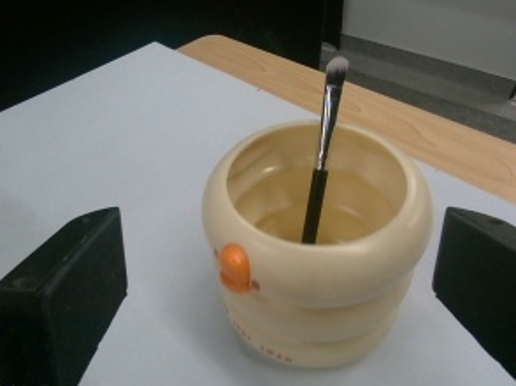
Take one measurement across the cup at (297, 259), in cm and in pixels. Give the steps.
True size ≈ 12.4 cm
Opposite edges: (258, 351), (354, 127)
Size in the image = √((354 − 258)² + (351 − 127)²) = 244 px
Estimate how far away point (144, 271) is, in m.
0.263
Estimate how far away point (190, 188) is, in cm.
31.5
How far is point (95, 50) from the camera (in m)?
0.788
